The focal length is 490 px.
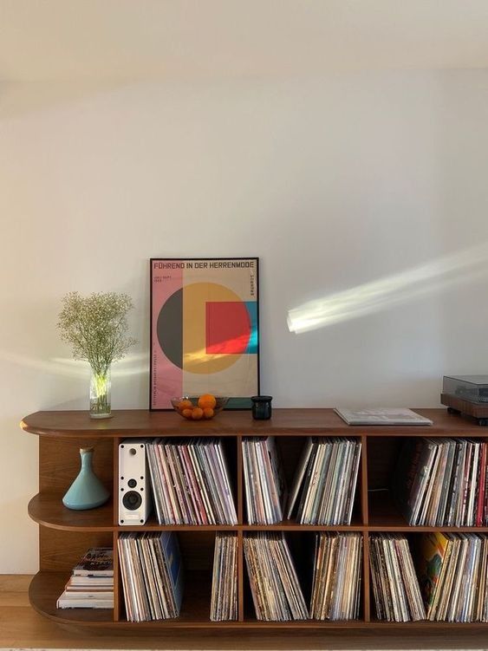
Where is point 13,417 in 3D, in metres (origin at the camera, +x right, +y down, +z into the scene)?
(-0.99, 0.39, 2.12)

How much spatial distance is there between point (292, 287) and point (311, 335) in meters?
0.22

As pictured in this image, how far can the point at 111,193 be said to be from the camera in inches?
84.0

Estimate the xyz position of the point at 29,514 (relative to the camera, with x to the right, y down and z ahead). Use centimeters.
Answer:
(-80, 71, 185)

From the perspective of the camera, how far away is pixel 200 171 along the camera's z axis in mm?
2127

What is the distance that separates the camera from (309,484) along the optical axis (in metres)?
1.73

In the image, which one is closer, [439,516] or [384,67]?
[439,516]

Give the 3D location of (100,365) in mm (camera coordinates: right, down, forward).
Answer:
(-570, 159, 1966)

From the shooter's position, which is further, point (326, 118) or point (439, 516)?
point (326, 118)

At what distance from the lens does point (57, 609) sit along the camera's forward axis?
1797mm

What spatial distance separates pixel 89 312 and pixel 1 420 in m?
0.65

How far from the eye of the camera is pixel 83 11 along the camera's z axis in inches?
66.5

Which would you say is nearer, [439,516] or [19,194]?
[439,516]

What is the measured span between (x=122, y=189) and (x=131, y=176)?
0.07m

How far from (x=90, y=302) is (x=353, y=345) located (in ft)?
3.65

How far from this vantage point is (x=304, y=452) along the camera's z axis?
70.9 inches

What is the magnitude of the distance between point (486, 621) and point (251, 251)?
1.60m

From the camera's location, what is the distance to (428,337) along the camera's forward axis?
6.87 feet

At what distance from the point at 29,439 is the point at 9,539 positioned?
1.42ft

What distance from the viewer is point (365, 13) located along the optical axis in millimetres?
1716

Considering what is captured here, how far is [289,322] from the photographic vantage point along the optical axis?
6.89 feet
